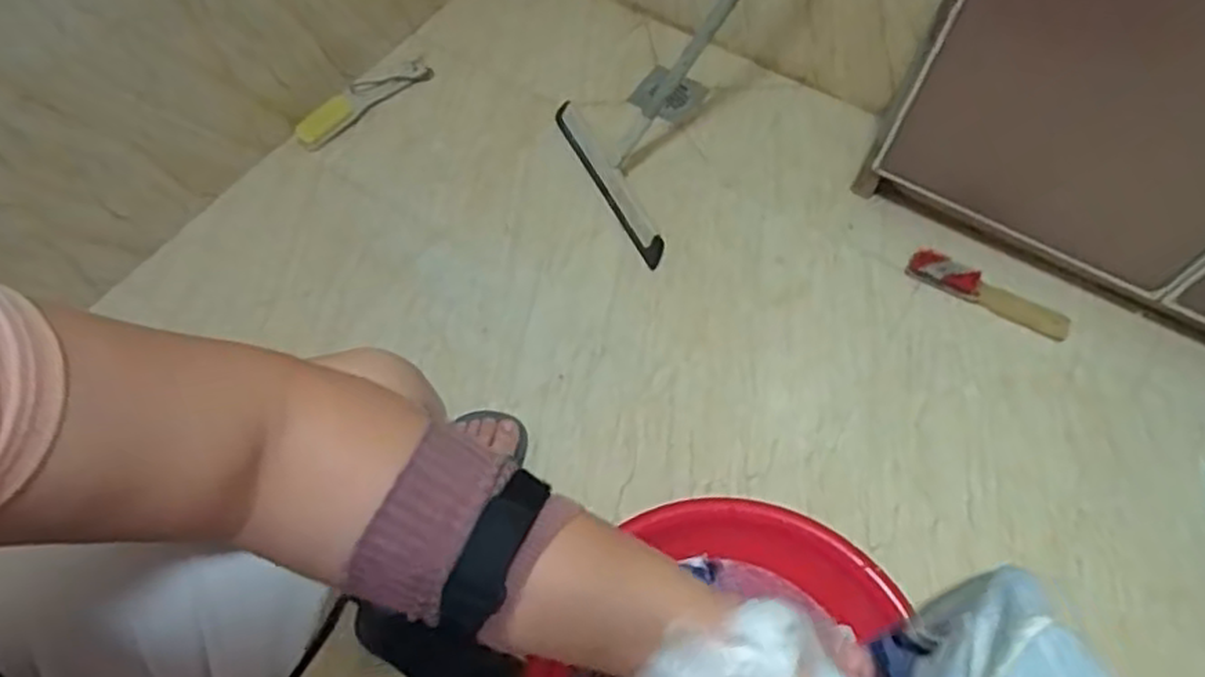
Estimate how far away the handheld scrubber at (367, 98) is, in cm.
118.1
